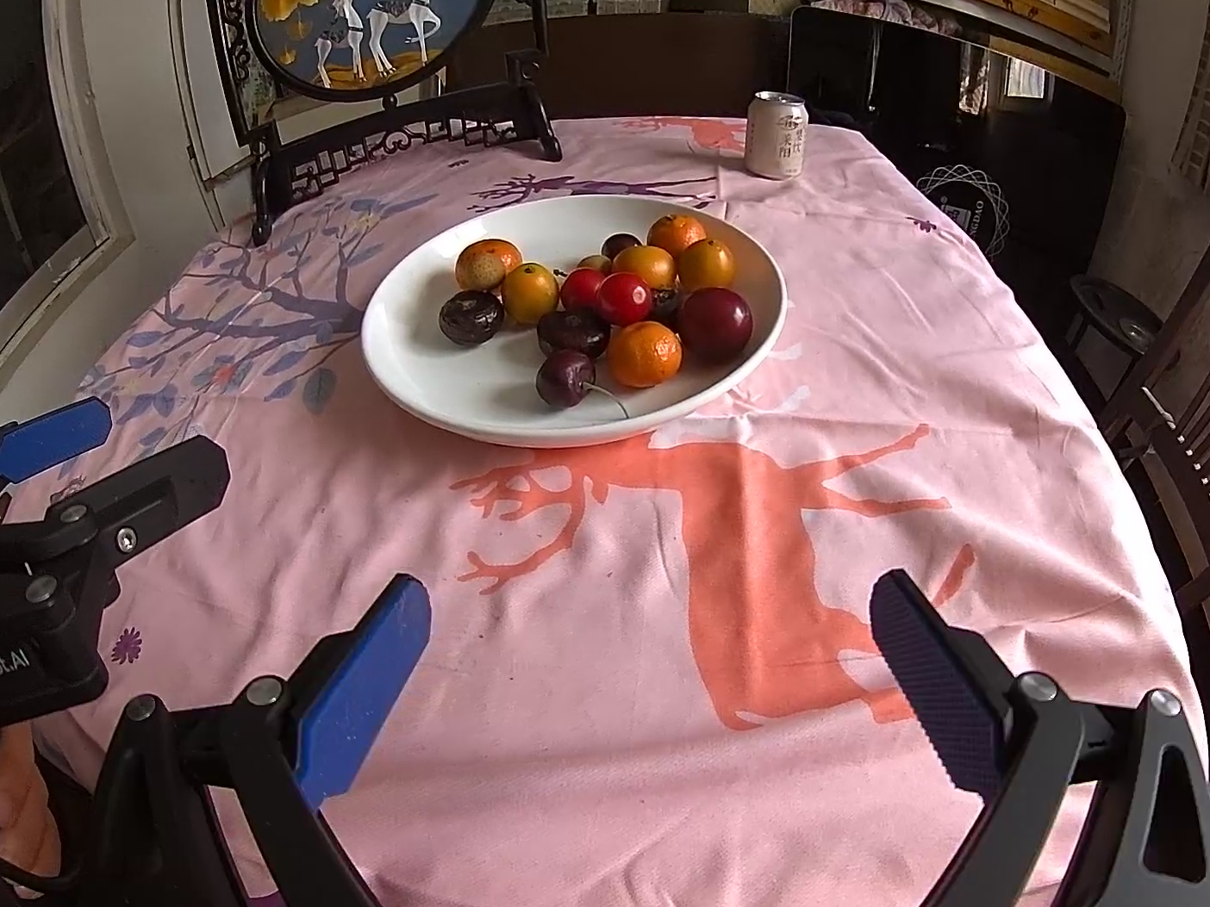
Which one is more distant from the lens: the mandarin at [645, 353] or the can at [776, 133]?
The can.
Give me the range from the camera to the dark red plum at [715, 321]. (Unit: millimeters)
269 millimeters.
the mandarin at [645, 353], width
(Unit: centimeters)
3.8 centimeters.
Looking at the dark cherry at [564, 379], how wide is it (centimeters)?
3.1 centimeters.
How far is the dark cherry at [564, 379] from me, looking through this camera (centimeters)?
25.2 centimeters.
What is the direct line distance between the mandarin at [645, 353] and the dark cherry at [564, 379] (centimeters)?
4.1 centimeters.
